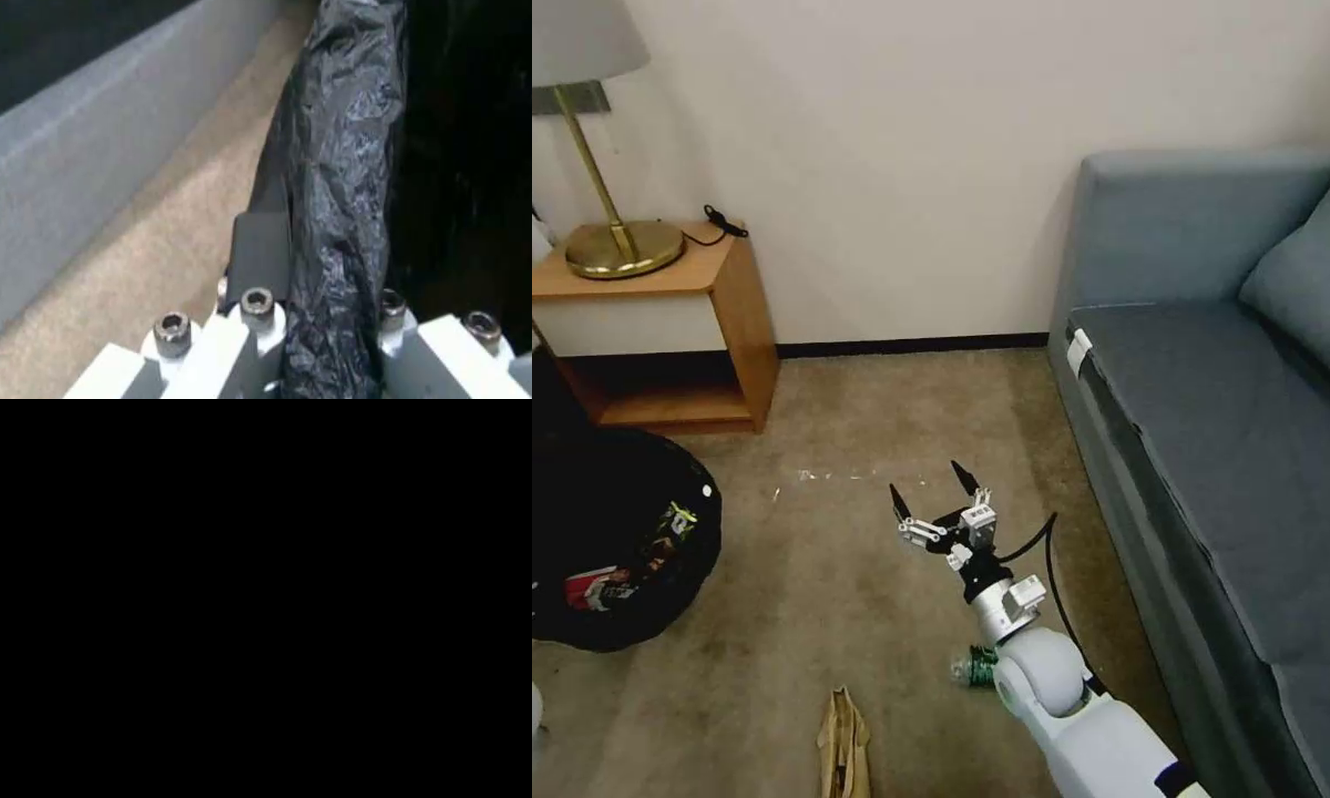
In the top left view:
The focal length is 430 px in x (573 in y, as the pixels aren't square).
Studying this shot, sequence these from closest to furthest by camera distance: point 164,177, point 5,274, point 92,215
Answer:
point 5,274, point 92,215, point 164,177

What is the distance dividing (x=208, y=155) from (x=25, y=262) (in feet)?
0.980

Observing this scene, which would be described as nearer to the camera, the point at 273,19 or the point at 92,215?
the point at 92,215

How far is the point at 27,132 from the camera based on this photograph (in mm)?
418

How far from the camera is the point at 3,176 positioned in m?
0.408

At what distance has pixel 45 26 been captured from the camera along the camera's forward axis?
0.393 m

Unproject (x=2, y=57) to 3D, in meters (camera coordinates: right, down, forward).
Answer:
(-0.235, -0.095, 0.374)

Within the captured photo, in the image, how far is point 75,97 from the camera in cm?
45.2

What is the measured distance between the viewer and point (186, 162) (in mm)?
671

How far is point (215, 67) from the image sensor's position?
687mm

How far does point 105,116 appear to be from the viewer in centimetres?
49.6

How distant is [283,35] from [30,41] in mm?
572

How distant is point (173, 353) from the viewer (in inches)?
3.64

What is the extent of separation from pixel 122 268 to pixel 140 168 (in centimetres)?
11.0

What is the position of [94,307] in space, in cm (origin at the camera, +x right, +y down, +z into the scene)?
(-21.1, 10.0, 52.2)

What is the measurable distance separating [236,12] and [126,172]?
262 millimetres

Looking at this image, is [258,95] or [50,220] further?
[258,95]

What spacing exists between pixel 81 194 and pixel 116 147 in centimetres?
6.1

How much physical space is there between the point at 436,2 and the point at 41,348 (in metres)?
0.506

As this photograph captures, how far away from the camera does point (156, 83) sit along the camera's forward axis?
558 millimetres

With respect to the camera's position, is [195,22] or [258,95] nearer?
[195,22]

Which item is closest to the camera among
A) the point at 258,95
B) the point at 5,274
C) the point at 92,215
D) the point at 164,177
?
the point at 5,274

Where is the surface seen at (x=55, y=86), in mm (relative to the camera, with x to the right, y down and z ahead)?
(-222, -89, 442)
